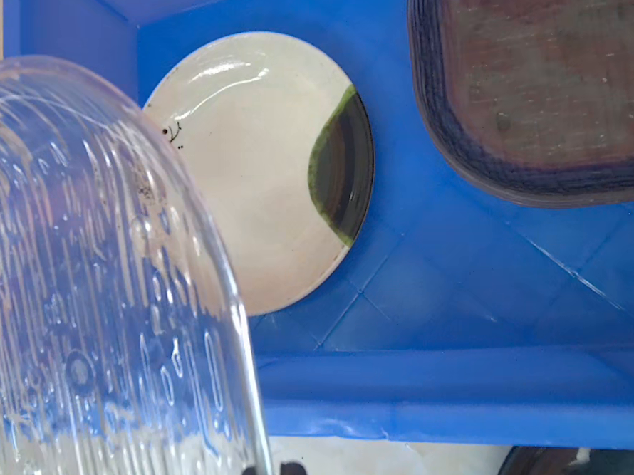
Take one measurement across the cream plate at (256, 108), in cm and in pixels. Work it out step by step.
Actual size ~ 14.1 cm
Opposite edges: (218, 40), (335, 266)
Size in pixels = sqrt((335 - 218)**2 + (266 - 40)**2) = 254 px
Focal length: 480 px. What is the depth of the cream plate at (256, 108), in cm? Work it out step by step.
Distance = focal length * actual size / size in pixels = 480 * 14.1 / 254 = 26.6 cm
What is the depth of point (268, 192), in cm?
27.8
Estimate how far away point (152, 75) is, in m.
0.324
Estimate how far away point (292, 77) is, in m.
0.268
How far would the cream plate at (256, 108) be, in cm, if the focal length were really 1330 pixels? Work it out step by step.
Distance = focal length * actual size / size in pixels = 1330 * 14.1 / 254 = 73.8 cm
